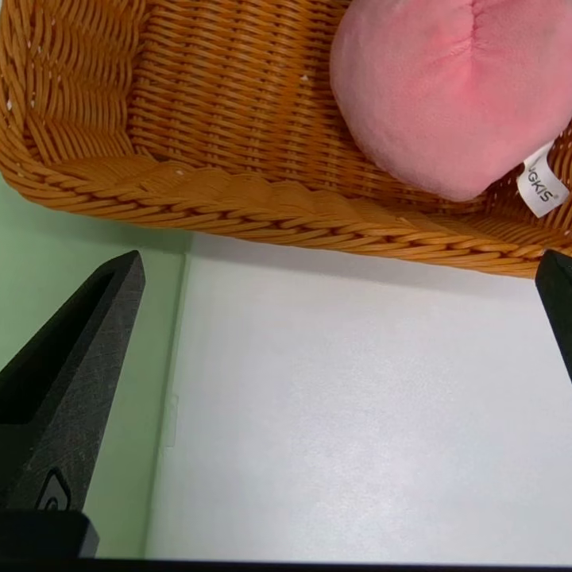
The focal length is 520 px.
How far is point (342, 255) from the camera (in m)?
0.321
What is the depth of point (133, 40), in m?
0.292
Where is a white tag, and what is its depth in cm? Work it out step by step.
Location: (542, 183)
Opposite edges: (518, 189), (555, 176)
Size in the image = √((555 − 518)² + (189 − 176)²) = 39 px
Real size ≈ 1.9 cm
Distance = focal length × real size / size in the image = 520 × 1.9 / 39 = 25.3 cm
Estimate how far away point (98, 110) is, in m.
0.275
